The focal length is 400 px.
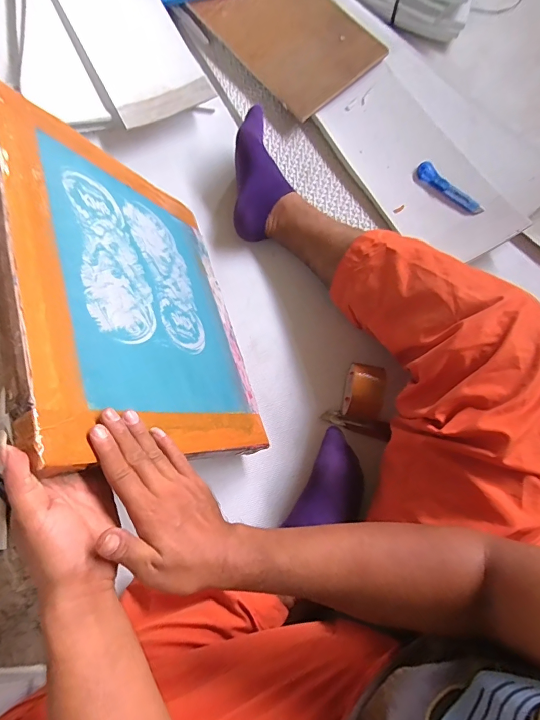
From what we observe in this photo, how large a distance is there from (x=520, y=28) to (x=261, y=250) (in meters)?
0.781

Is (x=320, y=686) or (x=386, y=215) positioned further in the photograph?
(x=386, y=215)

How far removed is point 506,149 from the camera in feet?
2.415

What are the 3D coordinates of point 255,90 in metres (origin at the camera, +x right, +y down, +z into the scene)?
(-0.029, -0.551, 0.819)

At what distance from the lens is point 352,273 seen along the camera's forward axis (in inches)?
24.19

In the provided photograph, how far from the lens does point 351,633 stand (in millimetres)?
449

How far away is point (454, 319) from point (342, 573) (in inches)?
13.15

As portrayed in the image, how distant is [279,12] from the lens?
81.1 cm

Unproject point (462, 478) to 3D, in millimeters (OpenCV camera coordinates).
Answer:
(221, 135, 457)

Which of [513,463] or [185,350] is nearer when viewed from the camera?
[513,463]

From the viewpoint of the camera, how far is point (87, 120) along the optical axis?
0.773 m

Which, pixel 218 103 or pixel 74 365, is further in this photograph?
pixel 218 103

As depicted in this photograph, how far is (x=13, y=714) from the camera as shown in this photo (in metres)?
0.414

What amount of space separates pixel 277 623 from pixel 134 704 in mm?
245

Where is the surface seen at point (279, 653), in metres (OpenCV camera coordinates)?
(0.011, 0.333, 0.454)

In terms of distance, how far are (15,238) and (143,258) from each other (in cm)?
17.8

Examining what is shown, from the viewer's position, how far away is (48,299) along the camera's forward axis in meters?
0.381

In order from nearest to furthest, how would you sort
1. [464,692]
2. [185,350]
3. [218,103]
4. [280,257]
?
[464,692]
[185,350]
[280,257]
[218,103]

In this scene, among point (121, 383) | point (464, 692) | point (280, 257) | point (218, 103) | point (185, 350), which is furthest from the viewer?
point (218, 103)

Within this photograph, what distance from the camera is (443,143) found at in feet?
2.365

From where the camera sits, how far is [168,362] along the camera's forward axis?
495mm

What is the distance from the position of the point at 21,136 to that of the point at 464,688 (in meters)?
0.672

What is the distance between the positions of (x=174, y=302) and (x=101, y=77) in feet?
1.825
